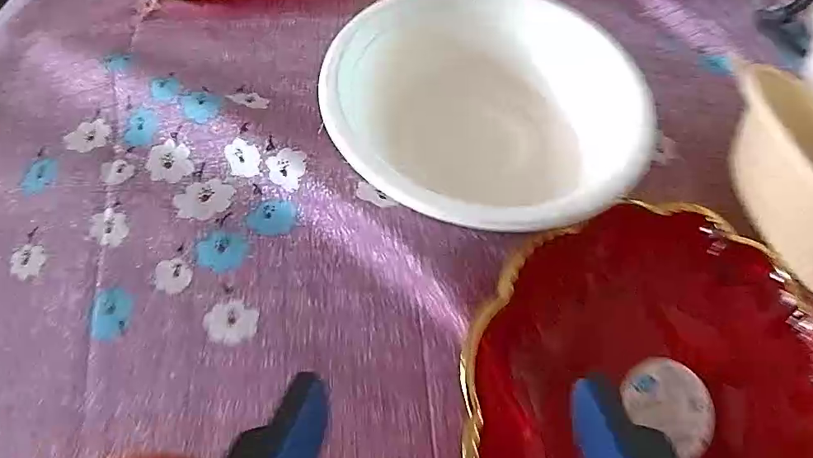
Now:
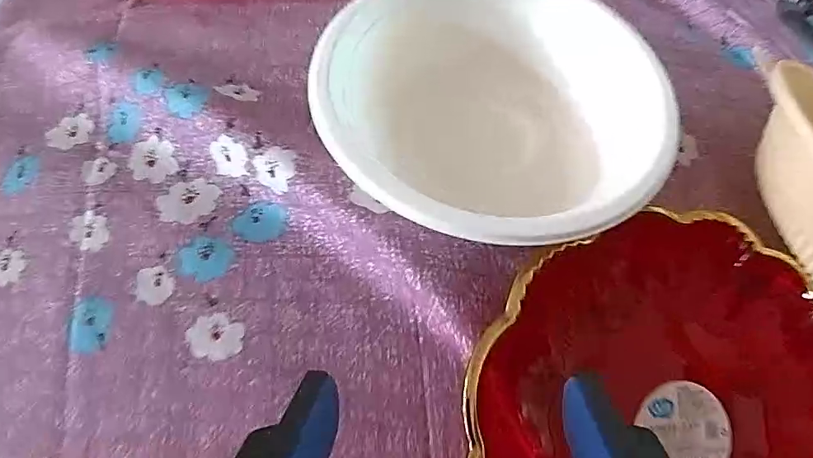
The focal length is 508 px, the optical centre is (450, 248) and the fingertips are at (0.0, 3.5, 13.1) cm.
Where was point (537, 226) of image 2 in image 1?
[525, 214]
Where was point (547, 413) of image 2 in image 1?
[539, 388]
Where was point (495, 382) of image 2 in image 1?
[490, 358]
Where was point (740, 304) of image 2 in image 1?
[716, 288]
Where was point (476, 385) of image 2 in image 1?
[472, 361]
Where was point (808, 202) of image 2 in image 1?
[781, 196]
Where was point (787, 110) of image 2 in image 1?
[760, 112]
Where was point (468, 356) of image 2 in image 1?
[465, 334]
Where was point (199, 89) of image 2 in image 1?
[213, 97]
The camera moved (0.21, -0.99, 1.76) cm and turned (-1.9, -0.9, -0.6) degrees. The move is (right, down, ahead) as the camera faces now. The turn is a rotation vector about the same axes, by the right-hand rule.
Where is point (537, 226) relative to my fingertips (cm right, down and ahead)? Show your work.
In image 1: (525, 214)
Lens distortion: small
With the camera's turn undone = (525, 214) rotated by (1.9, 0.9, 0.6) degrees = (534, 198)
Shift in y = 198 - 226 = -28 px
Pixels from centre = 198 - 248 = -50 px
Depth = (focal length * move down - pixels from centre * move ahead) / shift = (508 * (-0.99) - (-50) * 1.76) / (-28) = (-502.92 - (-88)) / (-28) = -414.92 / (-28) = 14.8 cm
Right of the camera = (x - centre x) * depth / focal length = (537 - 450) * 14.8 / 508 = 2.5 cm
Down from the camera = (y - centre y) * depth / focal length = (226 - 248) * 14.8 / 508 = -0.6 cm
Offset = (right, down, depth) - fingertips = (2.5, -0.6, 14.8) - (0.0, 3.5, 13.1) = (2.5, -4.1, 1.7) cm
Is that point where the fingertips would close? no
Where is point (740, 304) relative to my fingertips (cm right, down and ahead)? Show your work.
In image 1: (716, 288)
Lens distortion: large, but it mostly cancels out here
With the camera's turn undone = (716, 288) rotated by (1.9, 0.9, 0.6) degrees = (725, 274)
Shift in y = 274 - 304 = -30 px
Pixels from centre = 274 - 248 = 26 px
Depth = (focal length * move down - pixels from centre * move ahead) / shift = (508 * (-0.99) - 26 * 1.76) / (-30) = (-502.92 - 45.76) / (-30) = -548.68 / (-30) = 18.3 cm
Right of the camera ~ 11.9 cm
Down from the camera ~ 2.3 cm
Offset = (right, down, depth) - fingertips = (11.9, 2.3, 18.3) - (0.0, 3.5, 13.1) = (11.9, -1.2, 5.2) cm
Is that point where the fingertips would close? no
